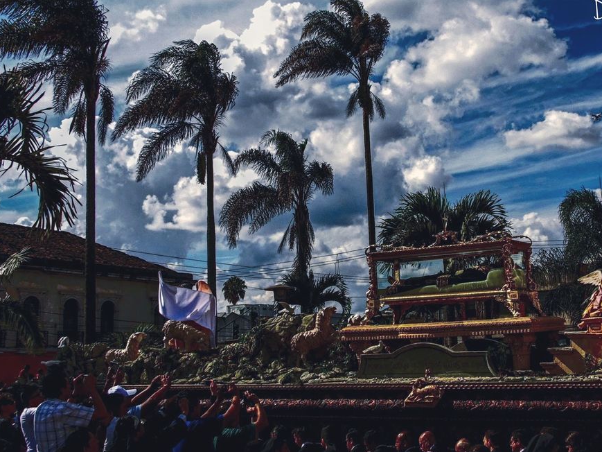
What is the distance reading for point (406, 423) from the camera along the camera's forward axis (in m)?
12.2

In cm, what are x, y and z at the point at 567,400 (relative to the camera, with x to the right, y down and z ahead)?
(393, 257, 1074)

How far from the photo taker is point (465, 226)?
2208 cm

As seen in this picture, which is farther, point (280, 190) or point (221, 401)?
point (280, 190)

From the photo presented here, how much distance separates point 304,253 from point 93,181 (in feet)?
31.2

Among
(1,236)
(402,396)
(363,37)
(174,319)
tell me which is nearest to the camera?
(402,396)

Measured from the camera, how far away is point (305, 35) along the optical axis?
28423mm

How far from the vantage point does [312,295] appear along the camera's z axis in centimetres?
2902

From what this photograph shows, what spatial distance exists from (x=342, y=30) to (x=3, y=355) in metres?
18.4

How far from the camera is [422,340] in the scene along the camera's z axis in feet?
44.0

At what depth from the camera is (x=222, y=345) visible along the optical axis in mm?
16494

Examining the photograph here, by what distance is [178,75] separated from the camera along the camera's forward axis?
96.1 ft

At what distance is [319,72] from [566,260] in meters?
15.3

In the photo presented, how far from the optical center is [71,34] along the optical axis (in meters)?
26.0

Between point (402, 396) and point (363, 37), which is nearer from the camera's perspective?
point (402, 396)

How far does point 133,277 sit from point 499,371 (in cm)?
3020

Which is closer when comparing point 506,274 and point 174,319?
point 506,274

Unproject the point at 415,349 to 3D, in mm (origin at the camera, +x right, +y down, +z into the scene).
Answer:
(1956, 2104, 12621)

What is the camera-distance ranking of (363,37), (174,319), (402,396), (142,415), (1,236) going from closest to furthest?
(142,415) → (402,396) → (174,319) → (363,37) → (1,236)

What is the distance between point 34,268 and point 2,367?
6.20m

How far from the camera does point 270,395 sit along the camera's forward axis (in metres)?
13.7

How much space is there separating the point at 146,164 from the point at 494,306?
1951cm

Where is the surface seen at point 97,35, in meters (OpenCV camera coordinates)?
(-7.11, -6.66, 26.52)
